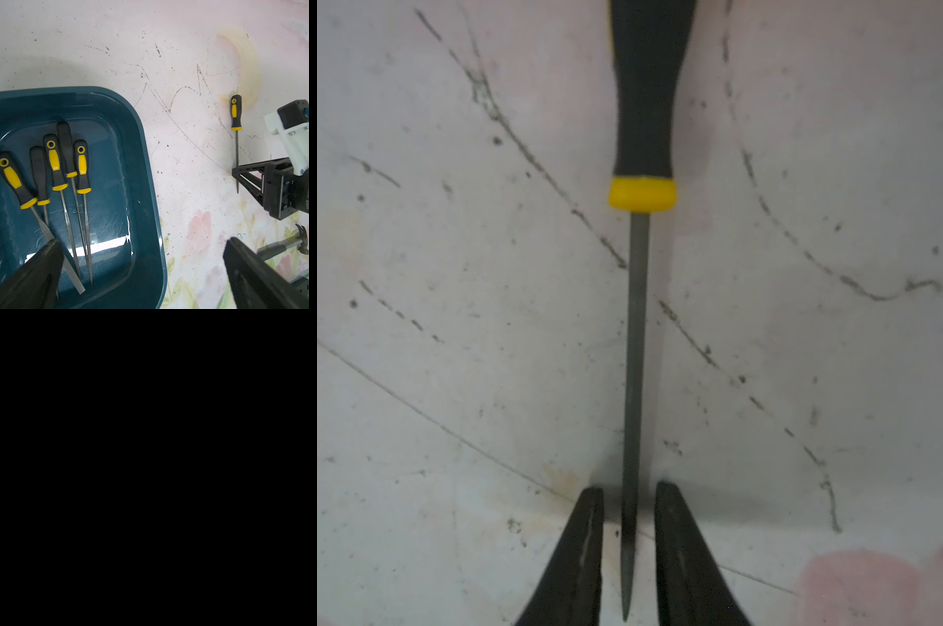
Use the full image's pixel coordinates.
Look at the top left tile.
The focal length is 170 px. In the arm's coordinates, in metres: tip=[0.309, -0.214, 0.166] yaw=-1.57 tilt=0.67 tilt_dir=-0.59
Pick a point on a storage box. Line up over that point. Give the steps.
Storage box: pixel (140, 149)
Going straight down, the gripper lands at: (98, 199)
Error right in the picture: about 0.035 m
Error up in the picture: about 0.058 m
Picture right, in the arm's axes = (cos(yaw), sin(yaw)) = (cos(-1.57), sin(-1.57)) = (0.001, -1.000)
Picture up, in the arm's axes = (-sin(yaw), cos(yaw)) = (1.000, 0.001)
Move = error right * picture right + error up * picture up = 0.035 * (0.001, -1.000) + 0.058 * (1.000, 0.001) = (0.058, -0.035) m
Goal = tip + move = (0.309, -0.214) + (0.058, -0.035) = (0.367, -0.249) m
Length of the move = sqrt(0.058^2 + (-0.035)^2) = 0.068 m
Already lined up (within 0.02 m)? 0.068 >= 0.02, so no
